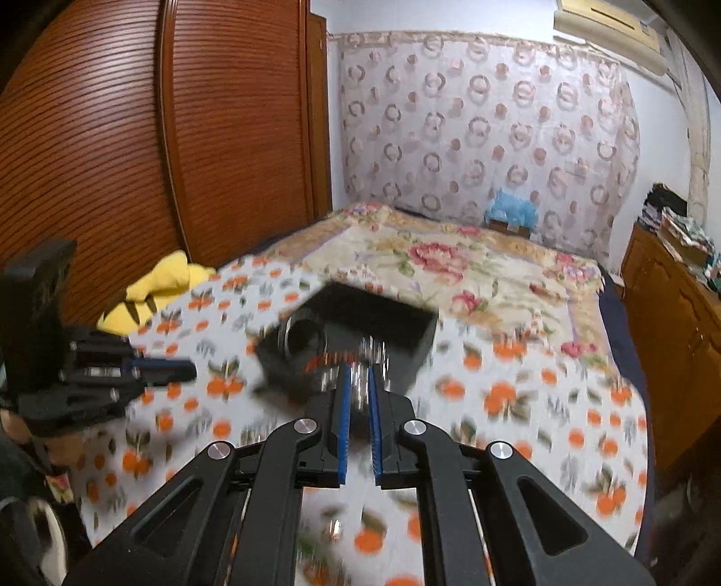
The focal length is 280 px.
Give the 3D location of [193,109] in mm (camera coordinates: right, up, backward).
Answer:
(-558, 654, -637)

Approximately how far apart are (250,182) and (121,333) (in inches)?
30.88

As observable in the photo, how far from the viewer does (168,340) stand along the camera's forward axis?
1.053ft

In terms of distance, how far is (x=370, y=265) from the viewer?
40.33 inches

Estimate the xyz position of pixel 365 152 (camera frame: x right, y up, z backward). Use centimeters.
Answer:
(4.9, 122.6, -201.6)

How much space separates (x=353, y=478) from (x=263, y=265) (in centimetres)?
37.7

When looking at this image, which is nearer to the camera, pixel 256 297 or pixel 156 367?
pixel 156 367

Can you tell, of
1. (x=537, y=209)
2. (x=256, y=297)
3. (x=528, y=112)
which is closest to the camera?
(x=256, y=297)

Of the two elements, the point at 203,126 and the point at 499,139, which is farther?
the point at 499,139

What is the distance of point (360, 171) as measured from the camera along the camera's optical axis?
2.134 metres

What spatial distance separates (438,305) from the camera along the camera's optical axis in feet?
2.669

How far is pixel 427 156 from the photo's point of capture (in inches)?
70.89

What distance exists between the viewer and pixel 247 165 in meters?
0.950

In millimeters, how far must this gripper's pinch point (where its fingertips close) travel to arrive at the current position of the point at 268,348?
147

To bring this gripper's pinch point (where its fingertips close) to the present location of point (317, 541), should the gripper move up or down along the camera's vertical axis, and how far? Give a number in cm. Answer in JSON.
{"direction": "down", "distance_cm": 13.8}

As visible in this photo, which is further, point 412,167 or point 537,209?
point 412,167

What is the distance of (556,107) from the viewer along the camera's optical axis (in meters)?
1.122

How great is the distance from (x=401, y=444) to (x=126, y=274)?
3.232 feet

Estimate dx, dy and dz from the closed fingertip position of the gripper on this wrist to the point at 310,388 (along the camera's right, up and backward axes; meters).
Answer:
(-0.040, -0.031, -0.083)

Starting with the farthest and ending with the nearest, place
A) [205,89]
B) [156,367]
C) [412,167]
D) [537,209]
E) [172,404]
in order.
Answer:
[412,167] > [537,209] > [205,89] > [172,404] > [156,367]

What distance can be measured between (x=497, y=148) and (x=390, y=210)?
38.51 inches

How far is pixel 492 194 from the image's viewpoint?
1.735m

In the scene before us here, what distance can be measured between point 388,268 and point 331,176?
158.9 centimetres

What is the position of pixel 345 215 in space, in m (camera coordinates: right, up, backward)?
(-0.068, 0.456, -1.381)

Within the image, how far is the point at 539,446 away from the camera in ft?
0.622

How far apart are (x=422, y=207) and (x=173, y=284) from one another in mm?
1886

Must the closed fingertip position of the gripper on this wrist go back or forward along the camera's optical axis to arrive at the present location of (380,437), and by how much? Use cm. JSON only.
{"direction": "back", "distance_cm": 5.3}
